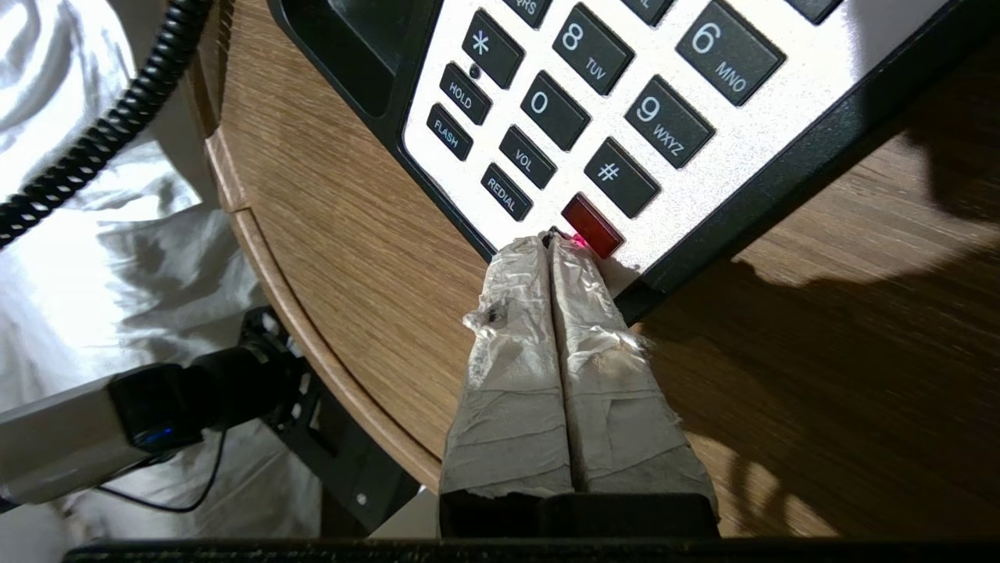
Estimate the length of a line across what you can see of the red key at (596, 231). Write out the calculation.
True size ≈ 1.5 cm
Opposite edges: (569, 202), (614, 251)
Size in pixels = √((614 − 569)² + (251 − 202)²) = 67 px
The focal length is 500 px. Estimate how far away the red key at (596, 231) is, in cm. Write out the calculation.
Depth = focal length × true size ÷ size in pixels = 500 × 1.5 ÷ 67 = 11.2 cm
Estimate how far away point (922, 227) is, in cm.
10.5
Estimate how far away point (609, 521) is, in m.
0.062
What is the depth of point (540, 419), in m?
0.076
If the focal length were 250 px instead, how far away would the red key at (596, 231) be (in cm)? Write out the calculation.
Depth = focal length × true size ÷ size in pixels = 250 × 1.5 ÷ 67 = 5.6 cm
